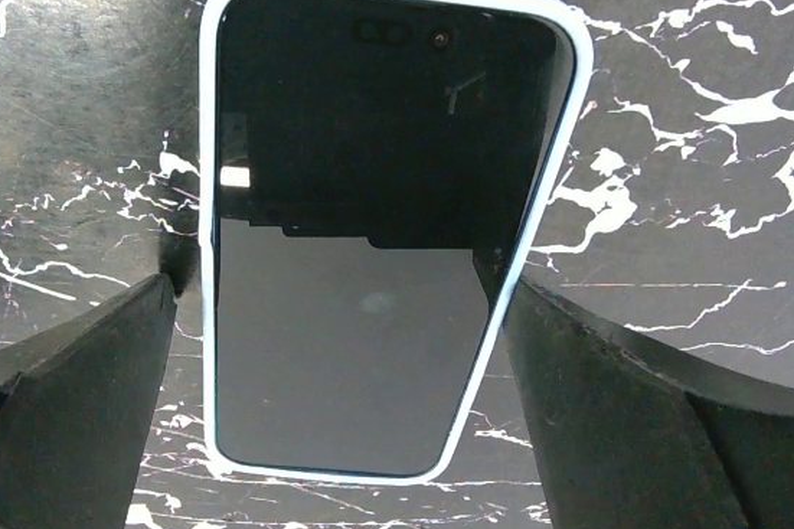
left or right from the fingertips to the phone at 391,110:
Right
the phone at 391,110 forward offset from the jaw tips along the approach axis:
0.4 inches
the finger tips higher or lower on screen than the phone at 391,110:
Lower
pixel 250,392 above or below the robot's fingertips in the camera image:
Below
